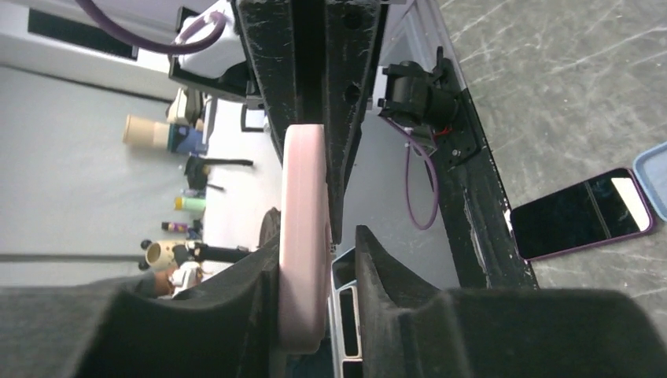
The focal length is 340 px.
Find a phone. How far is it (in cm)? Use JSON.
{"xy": [594, 213], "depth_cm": 37.0}
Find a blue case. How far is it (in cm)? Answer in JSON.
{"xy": [649, 165], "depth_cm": 33.7}
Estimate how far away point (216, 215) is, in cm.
255.1
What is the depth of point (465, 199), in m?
0.535
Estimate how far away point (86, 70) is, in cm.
279.6
